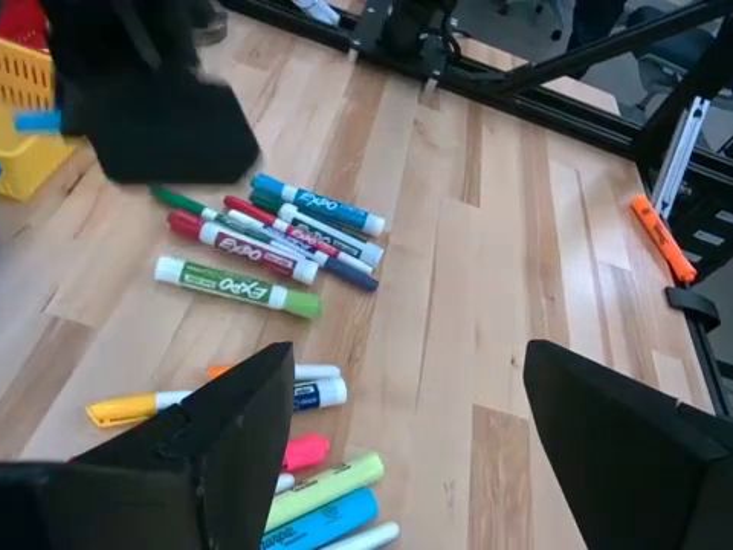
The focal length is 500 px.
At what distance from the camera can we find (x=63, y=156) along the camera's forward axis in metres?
0.394

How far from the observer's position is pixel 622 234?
56.3cm

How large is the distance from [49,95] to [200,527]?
1.484 ft

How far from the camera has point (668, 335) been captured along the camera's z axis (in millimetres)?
478

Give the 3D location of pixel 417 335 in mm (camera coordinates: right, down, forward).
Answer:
(41, 48, 393)

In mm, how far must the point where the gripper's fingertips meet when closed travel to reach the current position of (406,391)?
258

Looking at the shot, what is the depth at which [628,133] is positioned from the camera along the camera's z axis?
2.255 ft

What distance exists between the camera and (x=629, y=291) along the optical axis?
1.650 ft

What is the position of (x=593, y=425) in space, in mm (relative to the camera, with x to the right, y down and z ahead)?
(37, 25, 80)

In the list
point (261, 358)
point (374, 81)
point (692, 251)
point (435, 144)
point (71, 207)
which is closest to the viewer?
point (261, 358)

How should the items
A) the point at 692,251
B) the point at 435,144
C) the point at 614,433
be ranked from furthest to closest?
1. the point at 692,251
2. the point at 435,144
3. the point at 614,433

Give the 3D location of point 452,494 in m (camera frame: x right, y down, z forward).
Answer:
(0.057, 0.143, 0.321)

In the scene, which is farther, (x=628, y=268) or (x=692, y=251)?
(x=692, y=251)

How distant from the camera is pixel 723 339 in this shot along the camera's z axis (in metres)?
1.943

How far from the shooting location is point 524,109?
65.6cm

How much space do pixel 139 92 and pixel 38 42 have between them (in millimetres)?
410

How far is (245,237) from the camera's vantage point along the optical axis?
38.3cm

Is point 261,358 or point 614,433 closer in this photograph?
point 614,433

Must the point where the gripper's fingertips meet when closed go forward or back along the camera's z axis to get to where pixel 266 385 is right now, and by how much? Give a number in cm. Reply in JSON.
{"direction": "back", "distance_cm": 2.6}

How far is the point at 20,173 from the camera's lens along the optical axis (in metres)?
0.338

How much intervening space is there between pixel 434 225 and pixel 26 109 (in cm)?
36.8

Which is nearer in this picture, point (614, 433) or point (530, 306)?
point (614, 433)

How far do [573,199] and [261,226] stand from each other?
37.5 centimetres

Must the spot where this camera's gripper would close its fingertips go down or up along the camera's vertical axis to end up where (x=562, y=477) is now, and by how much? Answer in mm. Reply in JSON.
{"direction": "down", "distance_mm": 17}

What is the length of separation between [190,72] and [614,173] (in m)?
0.598

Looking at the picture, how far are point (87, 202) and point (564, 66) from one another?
552mm

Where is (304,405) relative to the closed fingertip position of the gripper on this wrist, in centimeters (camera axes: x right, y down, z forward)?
(-5.1, 6.4, 21.1)
